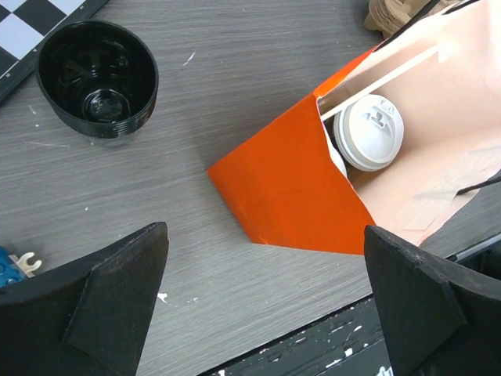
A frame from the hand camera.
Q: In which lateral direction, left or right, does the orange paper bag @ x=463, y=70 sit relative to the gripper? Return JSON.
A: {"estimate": "right"}
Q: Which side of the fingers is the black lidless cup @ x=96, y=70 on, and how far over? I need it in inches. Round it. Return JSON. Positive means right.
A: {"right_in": -7}
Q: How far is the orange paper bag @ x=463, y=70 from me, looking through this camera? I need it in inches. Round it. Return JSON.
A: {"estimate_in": 12}
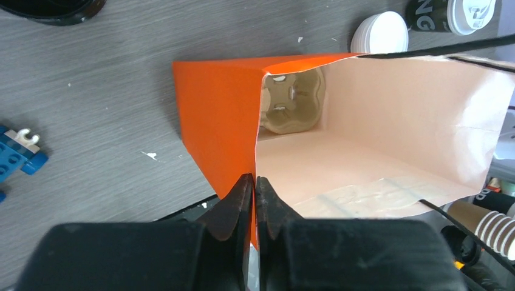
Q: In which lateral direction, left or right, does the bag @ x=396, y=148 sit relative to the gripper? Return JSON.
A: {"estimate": "right"}
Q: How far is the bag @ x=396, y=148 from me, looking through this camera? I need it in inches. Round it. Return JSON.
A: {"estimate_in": 12}
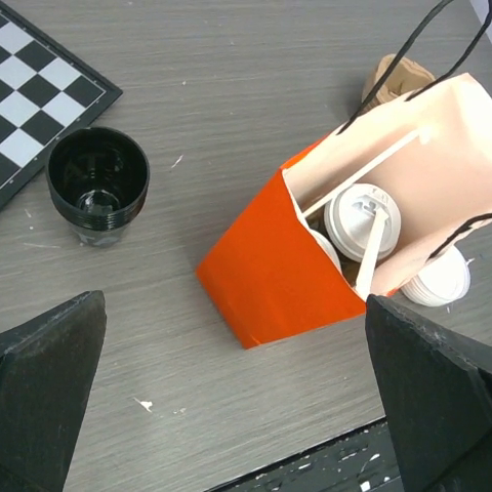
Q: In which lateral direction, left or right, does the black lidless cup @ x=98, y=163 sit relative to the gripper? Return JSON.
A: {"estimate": "left"}
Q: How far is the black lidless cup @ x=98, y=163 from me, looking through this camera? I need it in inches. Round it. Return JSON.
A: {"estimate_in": 18}
